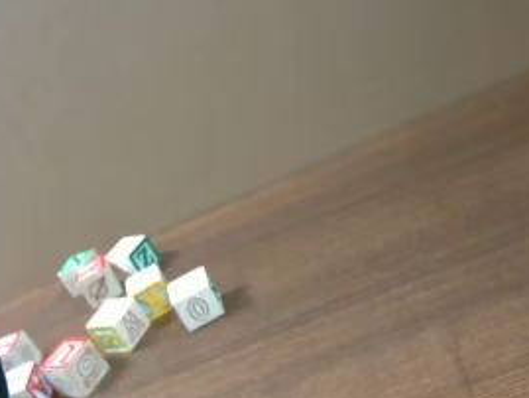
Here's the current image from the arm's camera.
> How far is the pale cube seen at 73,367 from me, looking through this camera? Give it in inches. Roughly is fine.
About 18 inches
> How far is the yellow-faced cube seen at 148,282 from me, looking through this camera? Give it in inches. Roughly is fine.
About 20 inches
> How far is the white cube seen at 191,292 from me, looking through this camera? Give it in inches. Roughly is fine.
About 18 inches
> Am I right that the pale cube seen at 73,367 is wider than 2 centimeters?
Yes
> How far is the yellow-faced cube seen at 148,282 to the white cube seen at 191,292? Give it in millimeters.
About 54 millimeters
